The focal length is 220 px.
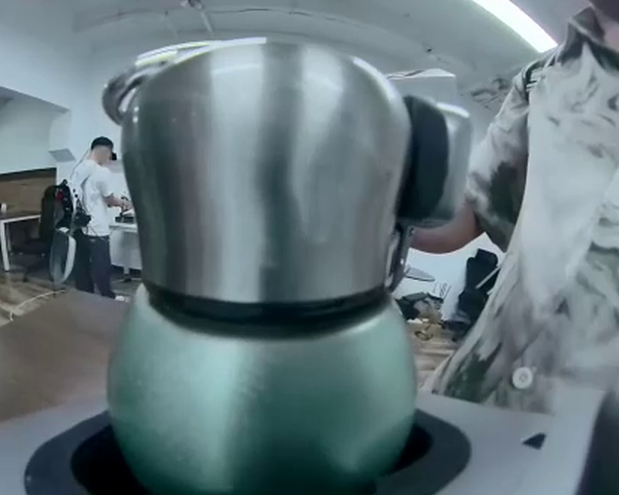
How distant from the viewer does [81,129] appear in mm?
1827

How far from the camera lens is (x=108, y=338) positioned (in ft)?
1.119

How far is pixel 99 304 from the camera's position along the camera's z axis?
0.448m

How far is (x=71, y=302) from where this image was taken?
0.401 metres

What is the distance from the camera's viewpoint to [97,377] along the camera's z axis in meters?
0.240

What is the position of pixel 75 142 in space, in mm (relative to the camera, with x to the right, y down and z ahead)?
(-2881, -1497, 1834)

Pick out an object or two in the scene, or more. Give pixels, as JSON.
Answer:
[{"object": "steel lid", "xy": [259, 172]}]

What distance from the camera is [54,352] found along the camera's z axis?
0.771 feet

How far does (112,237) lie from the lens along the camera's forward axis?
89.64 inches

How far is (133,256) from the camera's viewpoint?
2.440 metres

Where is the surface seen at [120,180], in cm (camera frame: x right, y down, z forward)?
(-225.2, -90.9, 212.8)
